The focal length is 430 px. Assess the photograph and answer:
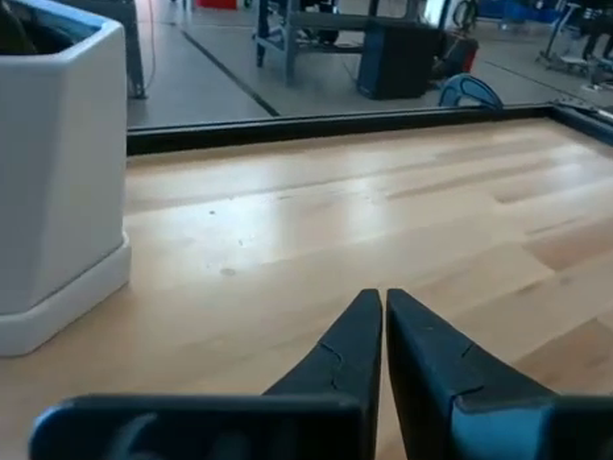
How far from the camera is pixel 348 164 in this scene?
17.42 inches

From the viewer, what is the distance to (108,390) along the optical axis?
0.209 meters

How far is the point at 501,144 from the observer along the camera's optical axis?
54.6 cm

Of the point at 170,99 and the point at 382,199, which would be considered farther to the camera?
the point at 170,99

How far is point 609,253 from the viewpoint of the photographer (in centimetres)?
35.1

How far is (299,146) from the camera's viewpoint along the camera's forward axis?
1.521ft

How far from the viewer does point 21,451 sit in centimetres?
18.3

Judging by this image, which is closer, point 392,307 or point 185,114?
point 392,307

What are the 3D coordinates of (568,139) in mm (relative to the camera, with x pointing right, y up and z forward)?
(392, 136, 602)

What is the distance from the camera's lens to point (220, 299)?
0.870 ft

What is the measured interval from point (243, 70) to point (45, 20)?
3630 mm

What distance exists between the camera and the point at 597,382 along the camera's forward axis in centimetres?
23.2

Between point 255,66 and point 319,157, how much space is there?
3.589 m

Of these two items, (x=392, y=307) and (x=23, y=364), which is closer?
(x=392, y=307)

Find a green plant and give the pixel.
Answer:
(15, 165)

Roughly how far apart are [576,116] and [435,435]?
750mm

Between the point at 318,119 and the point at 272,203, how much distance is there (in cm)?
17.0

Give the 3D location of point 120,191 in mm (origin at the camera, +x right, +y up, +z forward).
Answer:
(-103, 21, 249)
